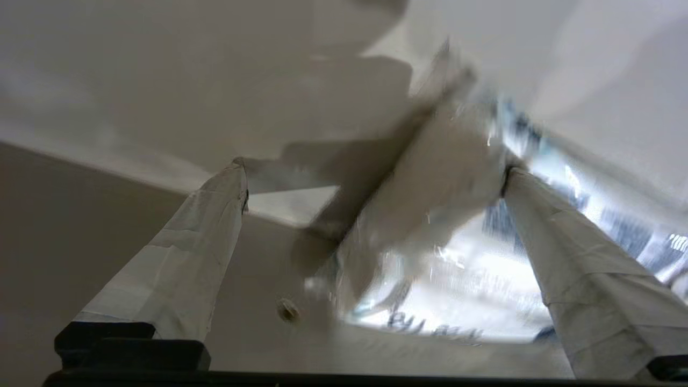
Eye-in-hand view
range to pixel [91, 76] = 10 centimetres.
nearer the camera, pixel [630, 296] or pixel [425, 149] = Pixel [630, 296].
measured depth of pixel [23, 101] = 10 centimetres.
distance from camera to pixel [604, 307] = 8 centimetres.
